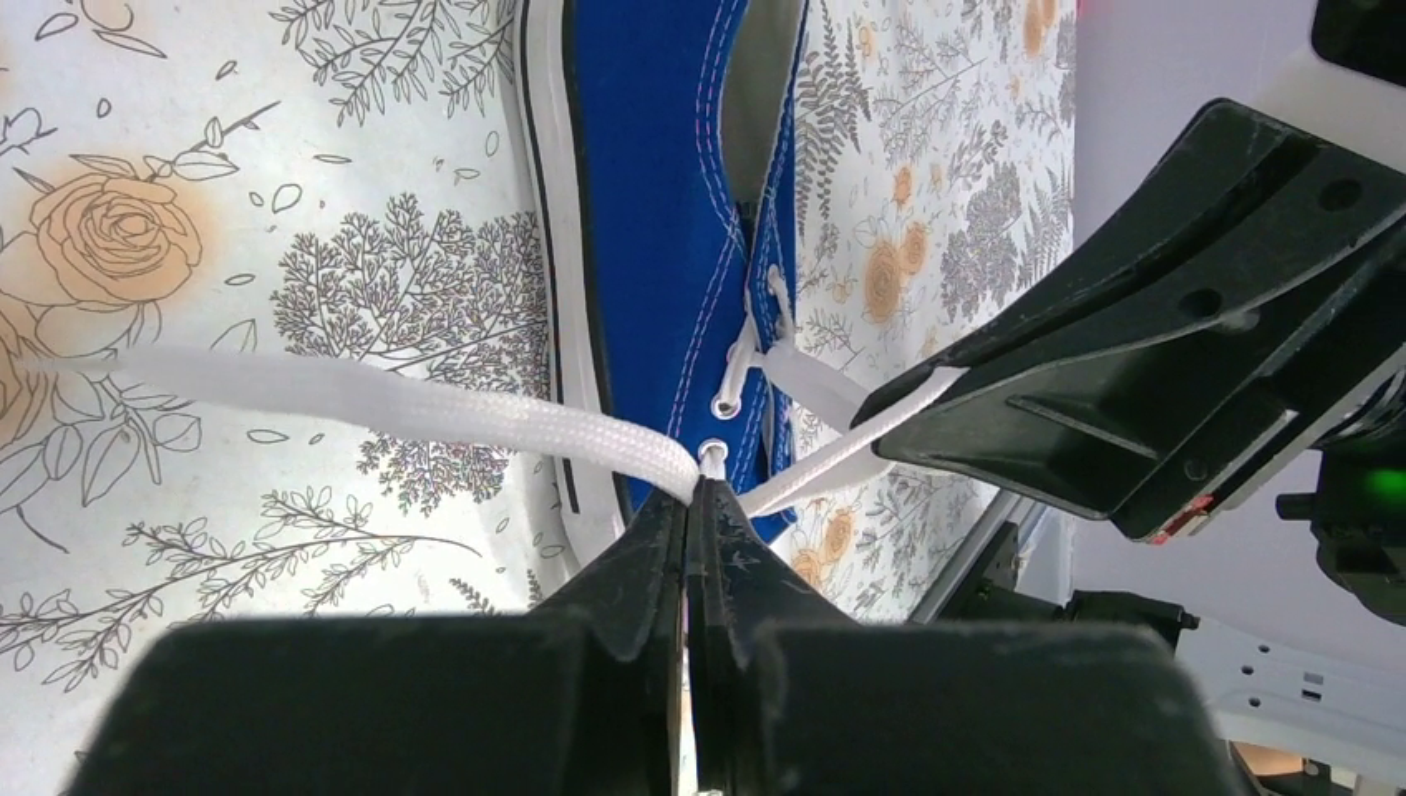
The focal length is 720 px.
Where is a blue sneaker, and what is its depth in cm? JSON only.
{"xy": [657, 82], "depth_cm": 18.3}
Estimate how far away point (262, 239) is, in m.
0.165
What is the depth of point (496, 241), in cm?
21.1
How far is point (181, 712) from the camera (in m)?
0.031
